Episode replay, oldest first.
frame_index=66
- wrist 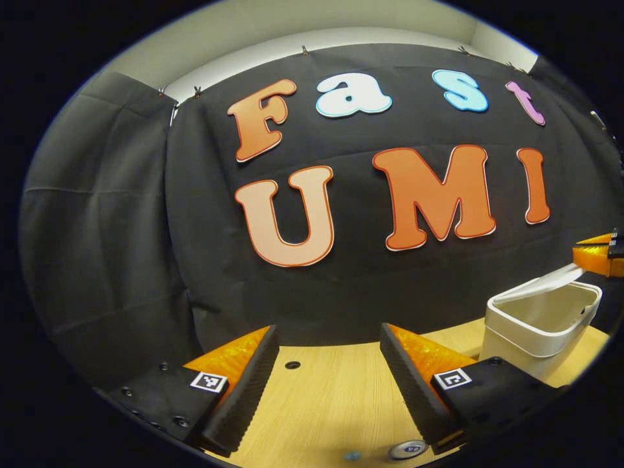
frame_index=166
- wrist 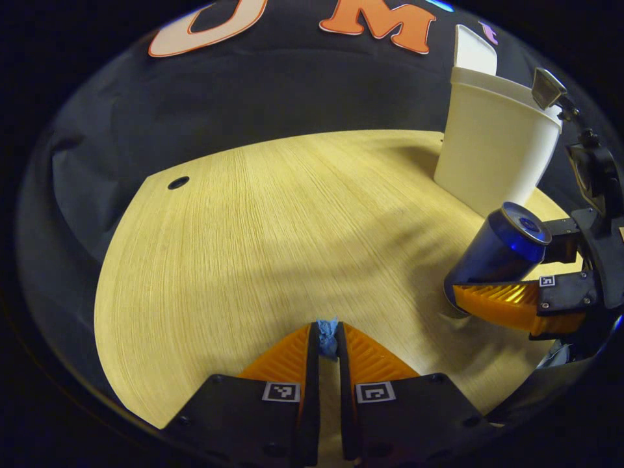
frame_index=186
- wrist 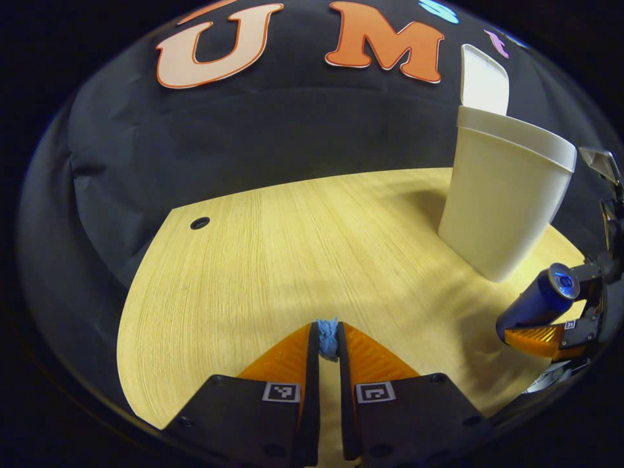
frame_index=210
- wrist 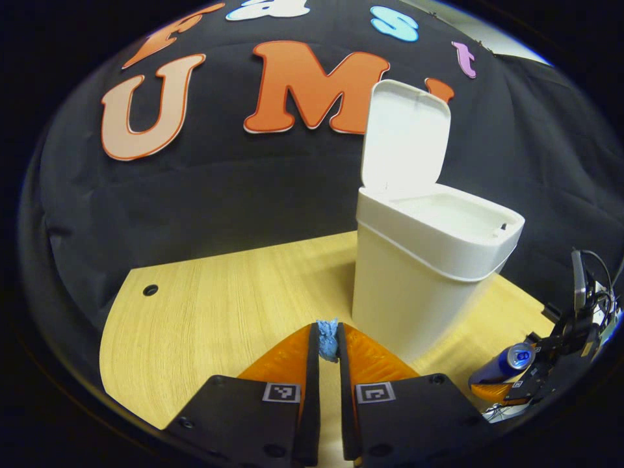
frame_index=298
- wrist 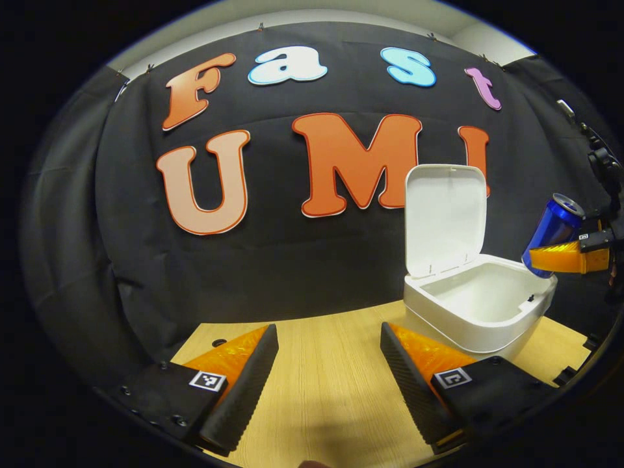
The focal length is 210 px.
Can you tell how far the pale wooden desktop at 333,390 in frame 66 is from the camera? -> 0.402m
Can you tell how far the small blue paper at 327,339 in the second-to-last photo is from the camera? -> 0.120m
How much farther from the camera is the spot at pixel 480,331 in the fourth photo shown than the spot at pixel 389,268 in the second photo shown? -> 0.065m
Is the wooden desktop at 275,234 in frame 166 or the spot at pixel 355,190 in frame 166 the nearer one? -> the wooden desktop at 275,234 in frame 166
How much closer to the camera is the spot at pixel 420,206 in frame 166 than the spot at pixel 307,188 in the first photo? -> 0.249m
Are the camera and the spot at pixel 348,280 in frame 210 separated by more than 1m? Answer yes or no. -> no
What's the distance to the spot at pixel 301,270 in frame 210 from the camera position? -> 0.559m
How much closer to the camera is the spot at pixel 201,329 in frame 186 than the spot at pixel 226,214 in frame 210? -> 0.289m
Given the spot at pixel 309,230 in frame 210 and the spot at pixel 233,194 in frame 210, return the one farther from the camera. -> the spot at pixel 309,230 in frame 210
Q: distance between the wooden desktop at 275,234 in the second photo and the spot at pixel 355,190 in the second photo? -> 0.170m
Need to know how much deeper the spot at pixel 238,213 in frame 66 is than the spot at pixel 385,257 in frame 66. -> 0.119m
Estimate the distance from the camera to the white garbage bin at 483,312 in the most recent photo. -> 0.298m
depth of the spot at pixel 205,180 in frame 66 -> 0.654m
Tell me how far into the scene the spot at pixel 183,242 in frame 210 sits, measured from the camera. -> 0.544m
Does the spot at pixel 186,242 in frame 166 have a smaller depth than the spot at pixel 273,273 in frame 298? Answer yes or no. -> yes
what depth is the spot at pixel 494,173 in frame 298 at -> 0.535m
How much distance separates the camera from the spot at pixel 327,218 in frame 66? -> 0.564m
